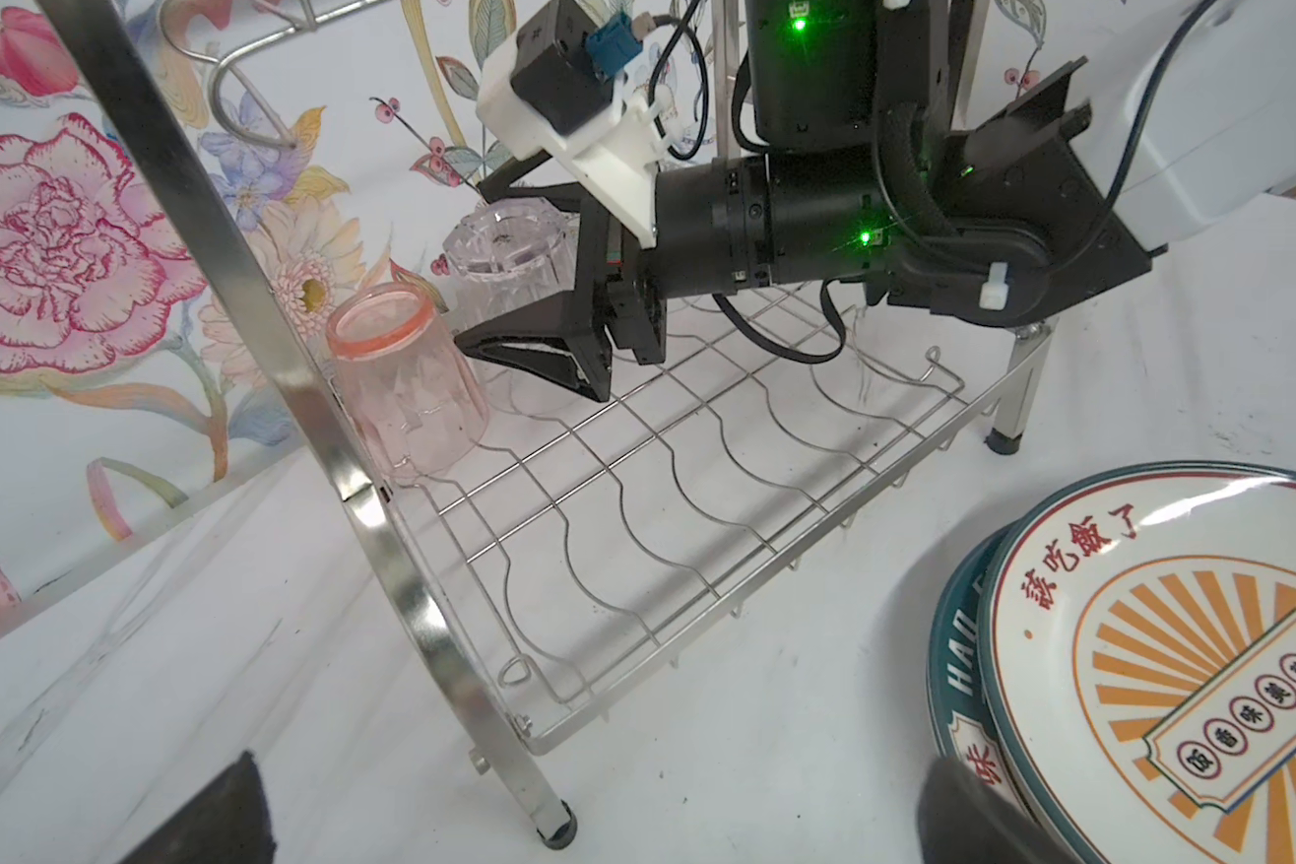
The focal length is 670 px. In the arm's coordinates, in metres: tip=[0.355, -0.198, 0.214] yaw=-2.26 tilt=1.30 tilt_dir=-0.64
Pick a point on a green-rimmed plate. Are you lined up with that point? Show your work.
Green-rimmed plate: at (950, 666)
Spot straight below the gripper: below the picture
Gap right in the picture ≈ 0.122 m
Gap up in the picture ≈ 0.103 m
Picture right, in the arm's axes = (cos(yaw), sin(yaw)) = (cos(-2.26), sin(-2.26)) = (-0.636, -0.772)
Picture up, in the arm's axes = (-sin(yaw), cos(yaw)) = (0.772, -0.636)
Move = gap right * picture right + gap up * picture up = 0.122 * (-0.636, -0.772) + 0.103 * (0.772, -0.636) = (0.002, -0.160) m
Target = tip + move = (0.355, -0.198) + (0.002, -0.160) = (0.357, -0.358) m
Distance to move = sqrt(0.002^2 + (-0.160)^2) = 0.160 m
Lined up (within 0.02 m)? 0.160 >= 0.02, so no
